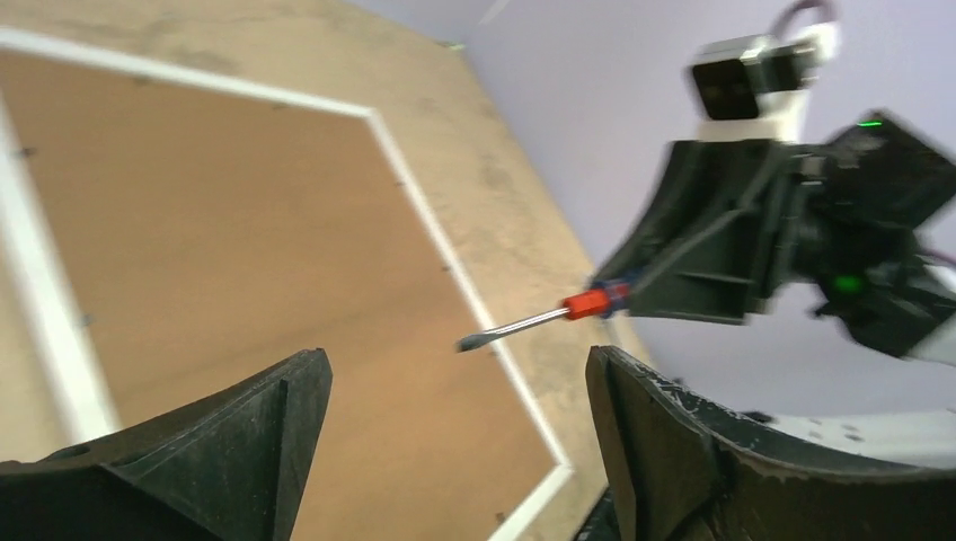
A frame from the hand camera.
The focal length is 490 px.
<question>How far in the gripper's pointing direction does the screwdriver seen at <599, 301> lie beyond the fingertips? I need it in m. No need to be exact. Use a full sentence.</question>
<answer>The axial distance from the jaws to the screwdriver seen at <599, 301> is 0.07 meters.</answer>
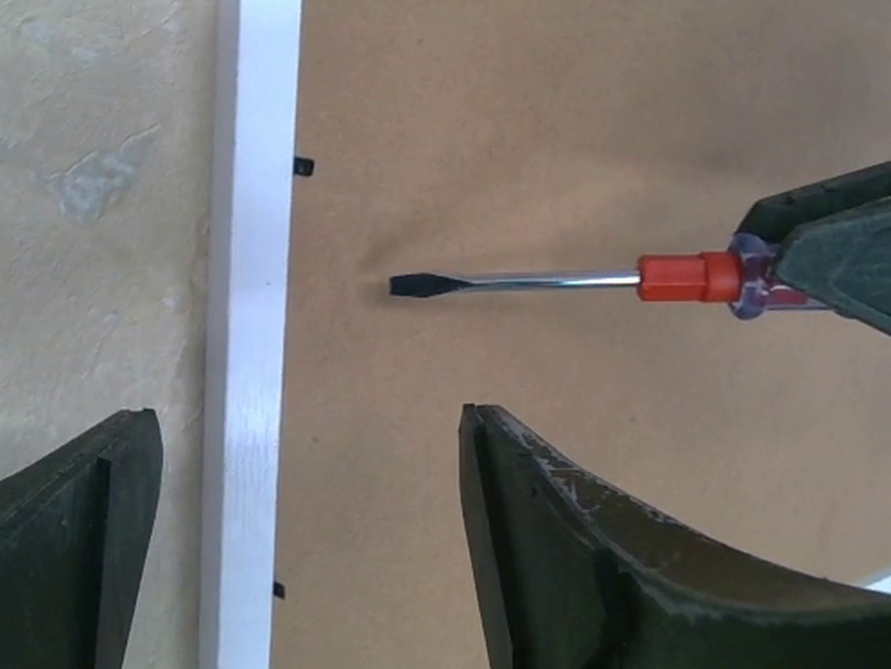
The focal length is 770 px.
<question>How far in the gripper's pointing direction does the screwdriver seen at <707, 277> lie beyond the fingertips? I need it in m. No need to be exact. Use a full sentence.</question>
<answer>The axial distance from the jaws to the screwdriver seen at <707, 277> is 0.04 meters.</answer>
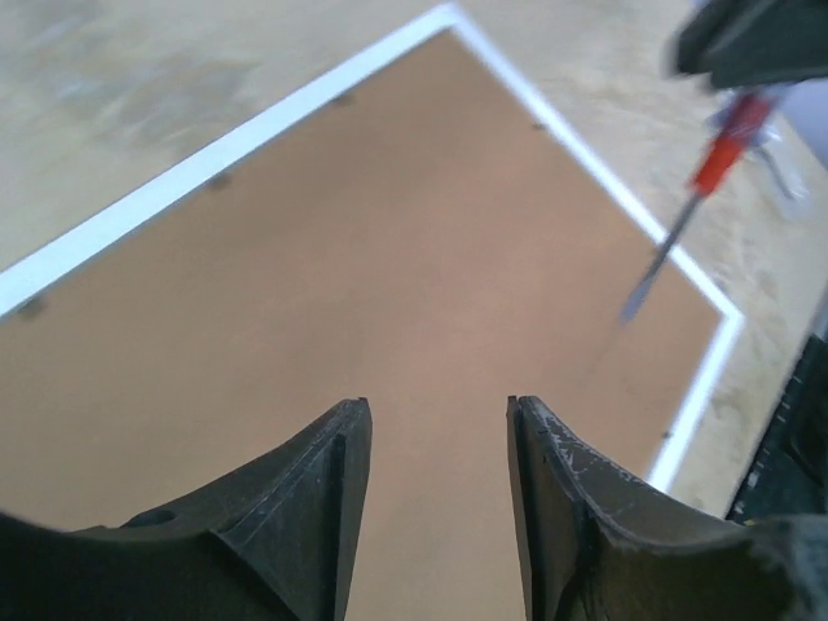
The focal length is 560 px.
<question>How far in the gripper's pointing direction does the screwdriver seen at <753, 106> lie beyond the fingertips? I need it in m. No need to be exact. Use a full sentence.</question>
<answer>The axial distance from the jaws to the screwdriver seen at <753, 106> is 0.10 meters.</answer>
